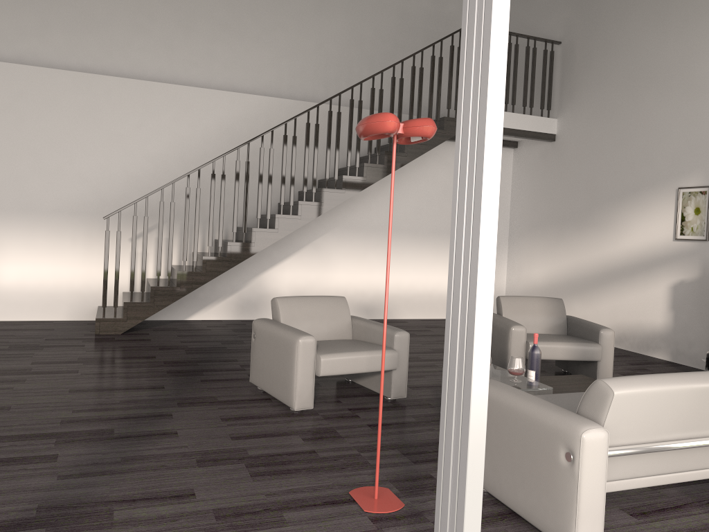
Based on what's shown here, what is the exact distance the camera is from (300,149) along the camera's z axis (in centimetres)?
841

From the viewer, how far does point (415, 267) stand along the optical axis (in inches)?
359

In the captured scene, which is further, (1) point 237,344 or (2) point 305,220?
(2) point 305,220

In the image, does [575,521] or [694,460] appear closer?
[575,521]

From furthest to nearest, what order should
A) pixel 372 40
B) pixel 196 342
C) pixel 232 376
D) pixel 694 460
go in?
pixel 372 40
pixel 196 342
pixel 232 376
pixel 694 460

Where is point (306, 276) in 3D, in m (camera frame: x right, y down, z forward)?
(-0.67, 0.47, 8.51)

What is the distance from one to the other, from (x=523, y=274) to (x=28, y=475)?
7.58m

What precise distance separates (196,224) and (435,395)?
354cm

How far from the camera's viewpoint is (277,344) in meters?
4.38

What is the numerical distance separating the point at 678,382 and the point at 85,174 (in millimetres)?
6856

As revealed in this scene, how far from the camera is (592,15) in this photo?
815 cm

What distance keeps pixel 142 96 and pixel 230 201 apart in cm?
169

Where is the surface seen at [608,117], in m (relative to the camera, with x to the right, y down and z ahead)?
(3.24, -1.59, 7.80)

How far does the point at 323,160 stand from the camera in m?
8.54

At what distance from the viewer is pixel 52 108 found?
7.29 m

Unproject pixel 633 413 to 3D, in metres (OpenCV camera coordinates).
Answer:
(1.15, 0.70, 2.53)

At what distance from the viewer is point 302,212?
7.43 metres

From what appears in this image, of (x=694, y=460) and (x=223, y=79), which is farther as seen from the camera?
(x=223, y=79)

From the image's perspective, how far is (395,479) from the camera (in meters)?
3.15

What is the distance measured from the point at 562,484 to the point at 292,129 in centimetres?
662

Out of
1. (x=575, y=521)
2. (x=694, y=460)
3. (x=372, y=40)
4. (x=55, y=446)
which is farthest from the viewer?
(x=372, y=40)

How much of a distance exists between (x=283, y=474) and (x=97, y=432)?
1.24 meters

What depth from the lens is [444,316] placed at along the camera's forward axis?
9.32 m
